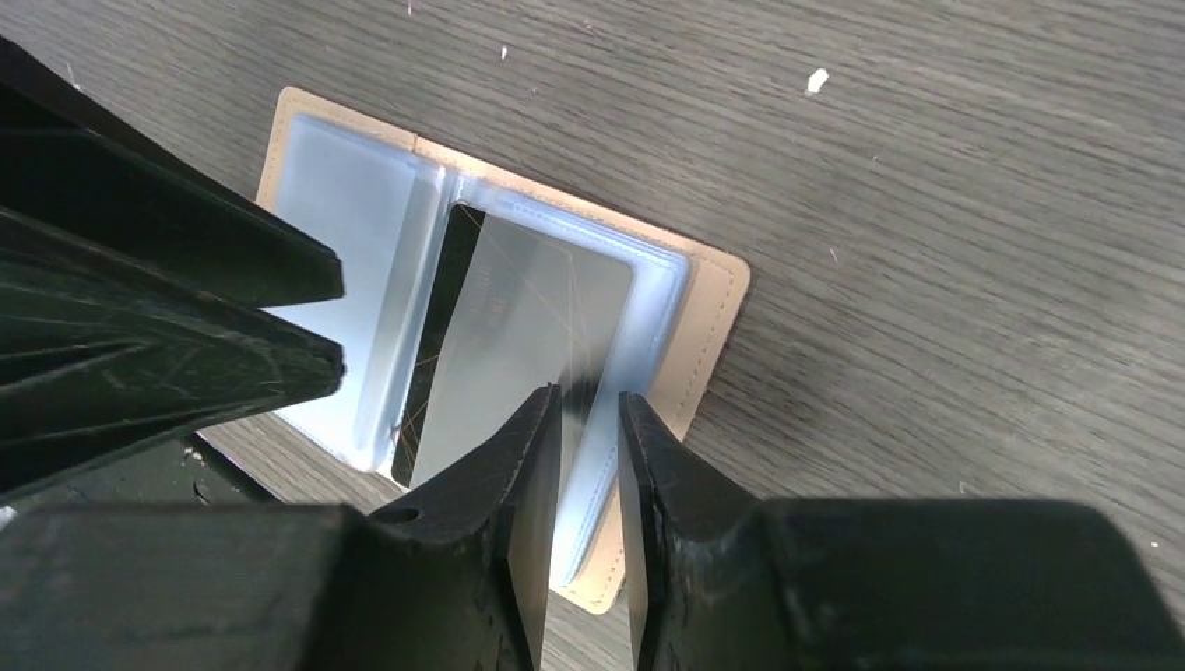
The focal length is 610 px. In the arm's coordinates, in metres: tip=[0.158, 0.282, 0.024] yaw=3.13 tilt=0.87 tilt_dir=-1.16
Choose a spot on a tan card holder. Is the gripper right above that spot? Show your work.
Tan card holder: pixel (717, 285)
Where the gripper would land: (596, 400)
Offset right in the picture ≈ 0.030 m
Offset up in the picture ≈ 0.029 m
Picture right, in the arm's axes = (cos(yaw), sin(yaw)) = (cos(3.13), sin(3.13)) = (-1.000, 0.012)
Picture up, in the arm's axes = (-sin(yaw), cos(yaw)) = (-0.012, -1.000)
Move = offset right × picture right + offset up × picture up = 0.030 × (-1.000, 0.012) + 0.029 × (-0.012, -1.000) = (-0.030, -0.029) m
Target = tip + move = (0.158, 0.282) + (-0.030, -0.029) = (0.128, 0.253) m
Distance to move = √((-0.030)² + (-0.029)²) = 0.042 m
Lined up (within 0.02 m)? 0.042 ≥ 0.02, so no
